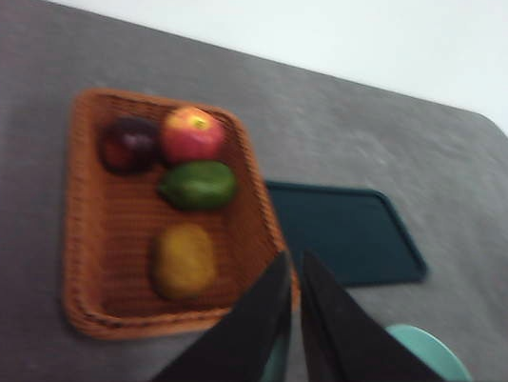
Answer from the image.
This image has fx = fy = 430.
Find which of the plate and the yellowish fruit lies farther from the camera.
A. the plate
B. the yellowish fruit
A
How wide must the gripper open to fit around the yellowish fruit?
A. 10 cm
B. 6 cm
B
